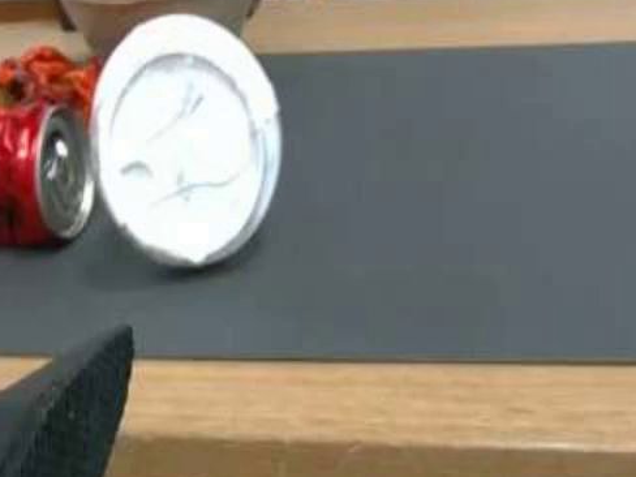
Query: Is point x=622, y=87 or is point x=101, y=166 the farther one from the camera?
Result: That would be point x=622, y=87.
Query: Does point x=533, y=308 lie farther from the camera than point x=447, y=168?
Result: No
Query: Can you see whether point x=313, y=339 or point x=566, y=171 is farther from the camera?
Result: Looks like point x=566, y=171.
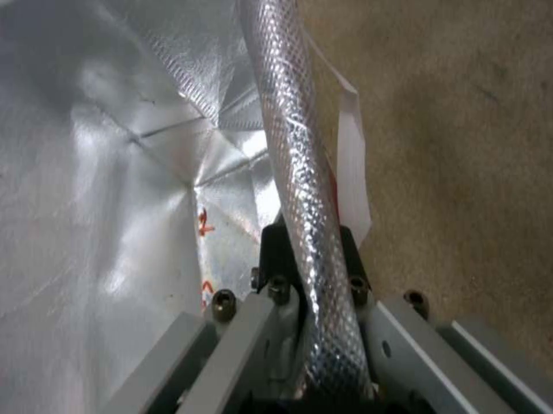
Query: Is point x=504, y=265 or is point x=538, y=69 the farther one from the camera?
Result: That would be point x=538, y=69.
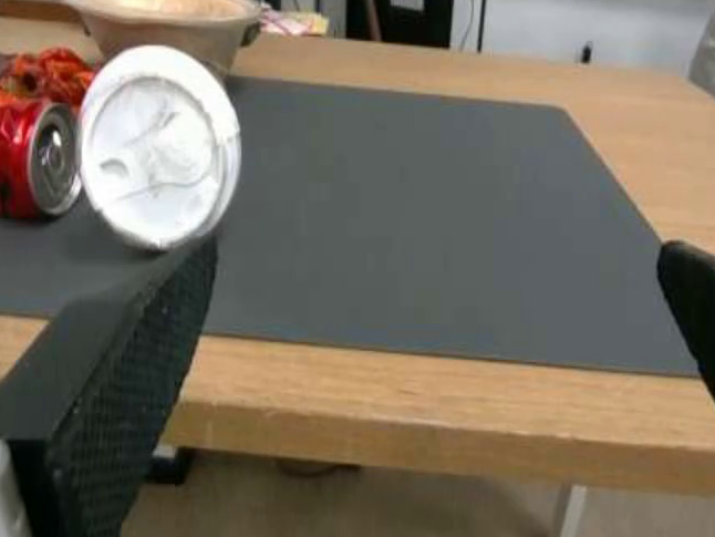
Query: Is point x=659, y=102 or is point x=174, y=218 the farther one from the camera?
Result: That would be point x=659, y=102.
